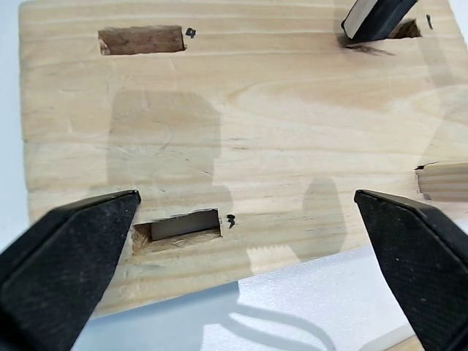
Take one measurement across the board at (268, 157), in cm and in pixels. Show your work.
Actual size ≈ 22.5 cm
Opposite edges: (25, 157), (454, 157)
Size in pixels = 454 - 25 = 429 px
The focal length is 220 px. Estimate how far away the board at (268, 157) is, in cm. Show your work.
Depth = focal length × actual size / size in pixels = 220 × 22.5 / 429 = 11.5 cm
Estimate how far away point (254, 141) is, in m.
0.114
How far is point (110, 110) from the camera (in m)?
0.105
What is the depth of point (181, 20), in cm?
11.6
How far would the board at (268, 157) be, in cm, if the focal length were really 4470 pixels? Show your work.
Depth = focal length × actual size / size in pixels = 4470 × 22.5 / 429 = 234.4 cm
